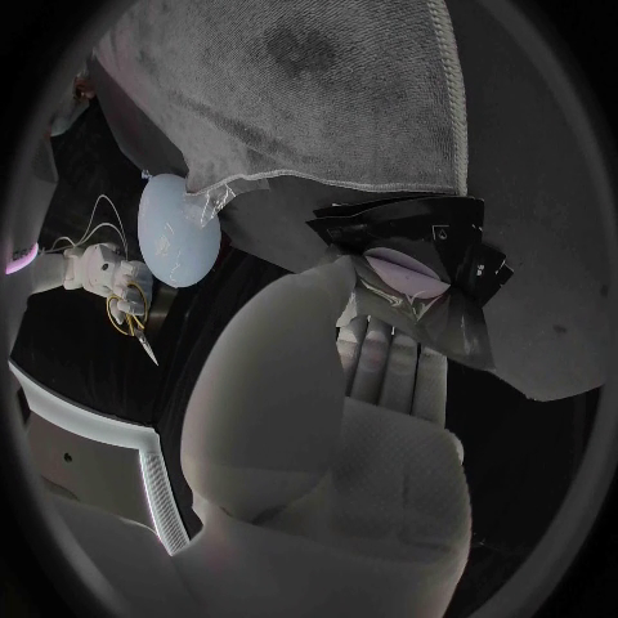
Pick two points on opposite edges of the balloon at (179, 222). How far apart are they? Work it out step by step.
Physical size ~ 18.1 cm
Edge pixels: (179, 177), (179, 286)
Size in the image = 286 - 177 = 109 px
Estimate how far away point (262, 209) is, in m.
0.25
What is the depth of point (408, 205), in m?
0.09
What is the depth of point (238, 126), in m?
0.11
